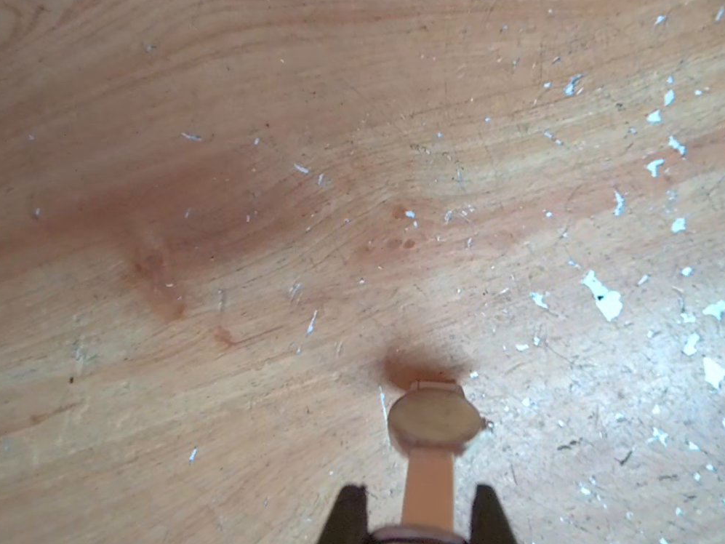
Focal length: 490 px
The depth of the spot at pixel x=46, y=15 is 17.5 cm.
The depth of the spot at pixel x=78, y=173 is 18.3 cm.
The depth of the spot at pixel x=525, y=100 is 16.6 cm.
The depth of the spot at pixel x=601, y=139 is 16.6 cm.
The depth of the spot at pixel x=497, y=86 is 16.6 cm.
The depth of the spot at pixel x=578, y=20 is 16.0 cm.
